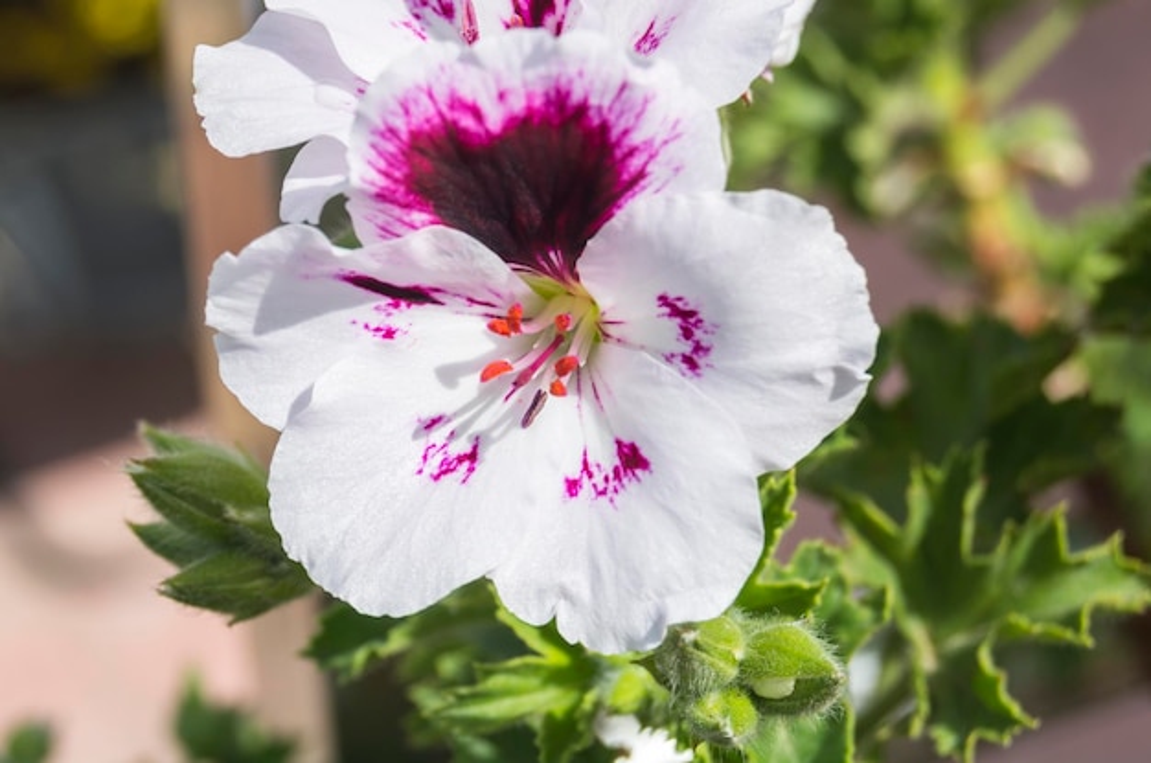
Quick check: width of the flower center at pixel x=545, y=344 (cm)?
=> 0.8cm
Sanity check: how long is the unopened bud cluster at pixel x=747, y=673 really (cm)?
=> 1.5cm
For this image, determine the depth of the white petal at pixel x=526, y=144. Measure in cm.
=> 16.7cm
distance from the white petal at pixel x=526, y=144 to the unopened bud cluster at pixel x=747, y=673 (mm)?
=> 47mm
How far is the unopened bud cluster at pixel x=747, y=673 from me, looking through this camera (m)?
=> 0.180m
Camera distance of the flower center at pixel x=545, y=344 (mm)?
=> 181mm
